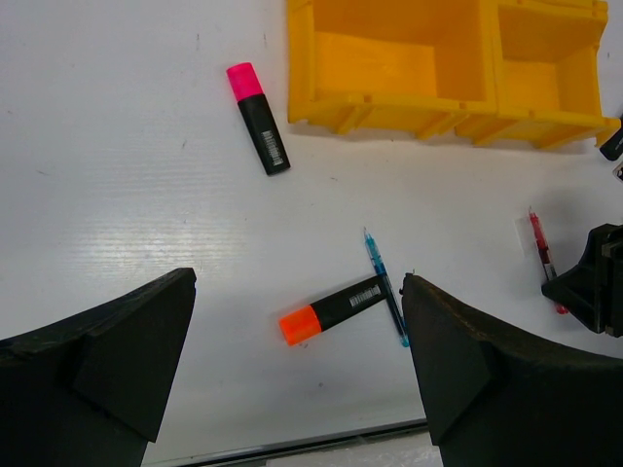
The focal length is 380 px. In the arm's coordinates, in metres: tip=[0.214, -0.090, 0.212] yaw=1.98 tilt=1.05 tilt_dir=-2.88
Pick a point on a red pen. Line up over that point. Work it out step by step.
Red pen: at (541, 242)
Going straight down, the gripper lands at: (248, 286)
Offset right in the picture ≈ 0.318 m
Offset up in the picture ≈ 0.050 m
Picture right, in the arm's axes = (cos(yaw), sin(yaw)) = (cos(1.98), sin(1.98)) = (-0.398, 0.917)
Picture up, in the arm's axes = (-sin(yaw), cos(yaw)) = (-0.917, -0.398)
Move = offset right * picture right + offset up * picture up = 0.318 * (-0.398, 0.917) + 0.050 * (-0.917, -0.398) = (-0.172, 0.272) m
Goal = tip + move = (0.214, -0.090) + (-0.172, 0.272) = (0.042, 0.182) m
Length of the move = sqrt((-0.172)^2 + 0.272^2) = 0.322 m
Already lined up (within 0.02 m)? 0.322 >= 0.02, so no
